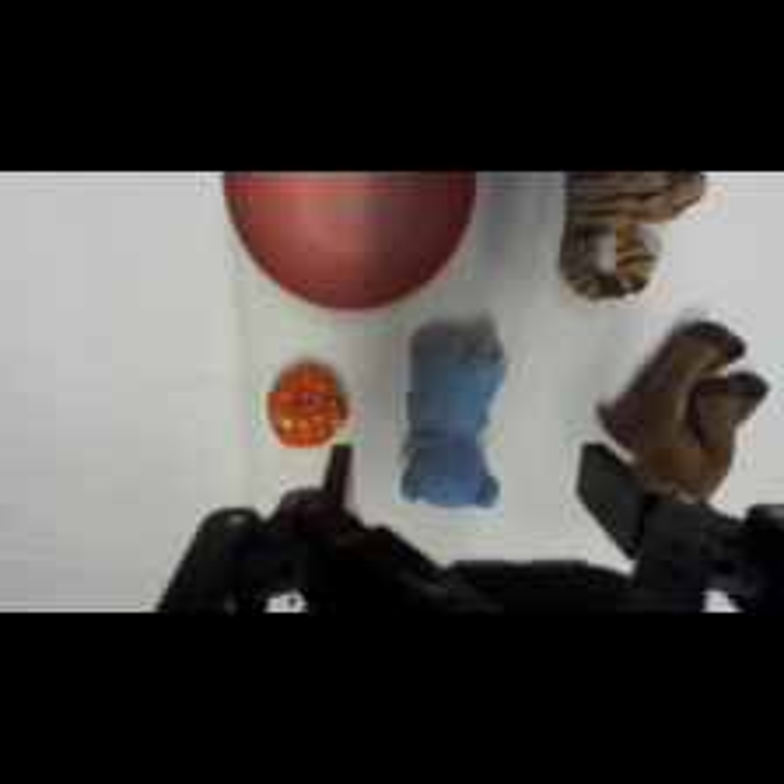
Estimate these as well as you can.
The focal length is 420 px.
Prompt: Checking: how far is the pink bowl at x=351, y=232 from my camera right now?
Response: ~34.6cm

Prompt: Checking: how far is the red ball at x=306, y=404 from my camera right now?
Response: ~35.2cm

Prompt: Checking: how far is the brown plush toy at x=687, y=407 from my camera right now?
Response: ~37.4cm

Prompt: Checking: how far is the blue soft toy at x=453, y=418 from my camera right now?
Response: ~35.0cm

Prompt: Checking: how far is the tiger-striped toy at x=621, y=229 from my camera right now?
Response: ~30.2cm

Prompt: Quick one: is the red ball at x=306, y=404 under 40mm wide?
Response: no

